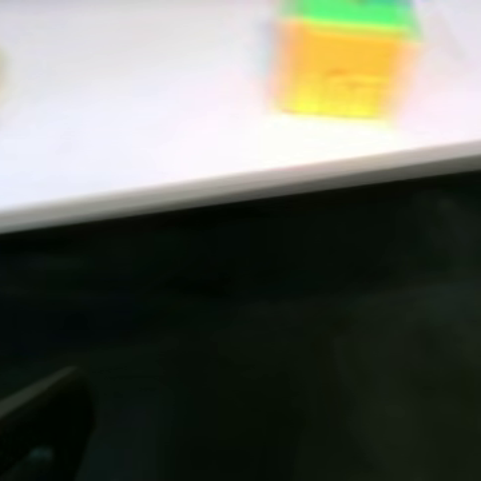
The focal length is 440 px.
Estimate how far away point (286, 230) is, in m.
0.295
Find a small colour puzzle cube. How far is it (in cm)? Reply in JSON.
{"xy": [349, 38], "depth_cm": 17.8}
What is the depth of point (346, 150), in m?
0.208
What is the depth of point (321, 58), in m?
0.186
